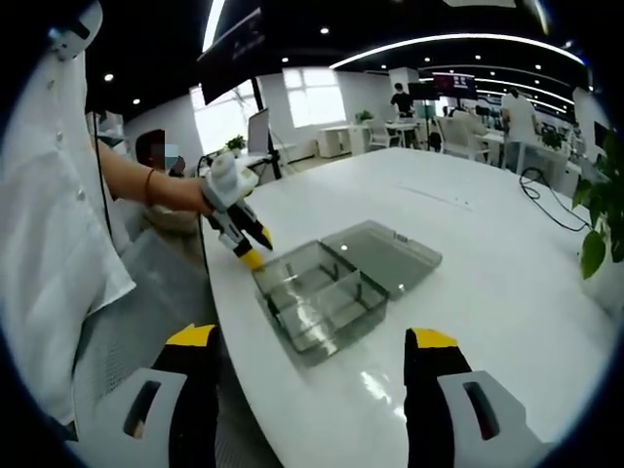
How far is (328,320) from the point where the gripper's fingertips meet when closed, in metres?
0.130

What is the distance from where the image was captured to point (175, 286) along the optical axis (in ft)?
0.891

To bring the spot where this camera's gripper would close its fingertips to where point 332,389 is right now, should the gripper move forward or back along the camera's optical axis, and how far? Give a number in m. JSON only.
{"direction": "forward", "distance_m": 0.044}

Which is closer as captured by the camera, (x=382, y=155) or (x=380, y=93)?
(x=382, y=155)

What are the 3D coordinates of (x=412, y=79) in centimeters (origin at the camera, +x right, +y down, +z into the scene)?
(258.1, -410.9, 366.9)

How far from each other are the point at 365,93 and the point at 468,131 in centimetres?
479.7

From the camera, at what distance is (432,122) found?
2.757 meters

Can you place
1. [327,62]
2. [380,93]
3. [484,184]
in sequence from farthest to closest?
[380,93] > [327,62] > [484,184]

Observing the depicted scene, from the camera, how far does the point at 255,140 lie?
97.2 cm

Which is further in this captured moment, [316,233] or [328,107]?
[328,107]

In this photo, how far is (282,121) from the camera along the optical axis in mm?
4411

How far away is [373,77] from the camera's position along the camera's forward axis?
4.655 meters

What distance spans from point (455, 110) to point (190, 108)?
503.3 centimetres

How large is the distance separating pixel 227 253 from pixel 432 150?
3.822 m

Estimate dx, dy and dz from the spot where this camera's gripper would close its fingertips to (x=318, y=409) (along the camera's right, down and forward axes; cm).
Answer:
(0.1, 10.7, 2.6)

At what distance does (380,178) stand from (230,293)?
1.933 ft

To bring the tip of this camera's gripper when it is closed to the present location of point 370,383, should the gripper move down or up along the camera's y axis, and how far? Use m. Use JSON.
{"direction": "down", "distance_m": 0.086}

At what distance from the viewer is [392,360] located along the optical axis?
0.183 metres

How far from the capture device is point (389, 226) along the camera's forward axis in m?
0.406

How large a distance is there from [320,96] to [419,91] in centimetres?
286.7

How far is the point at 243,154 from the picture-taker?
277.4 cm

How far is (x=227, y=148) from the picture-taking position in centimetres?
298.1

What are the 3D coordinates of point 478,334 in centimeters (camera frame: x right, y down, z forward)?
(19.8, 11.5, 16.7)

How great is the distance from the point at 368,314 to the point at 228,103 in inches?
204.15

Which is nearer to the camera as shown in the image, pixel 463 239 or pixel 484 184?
pixel 463 239

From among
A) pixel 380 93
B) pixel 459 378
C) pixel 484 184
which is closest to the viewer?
pixel 459 378

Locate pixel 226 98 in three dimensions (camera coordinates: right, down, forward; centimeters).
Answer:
(-199.9, -324.3, 368.6)
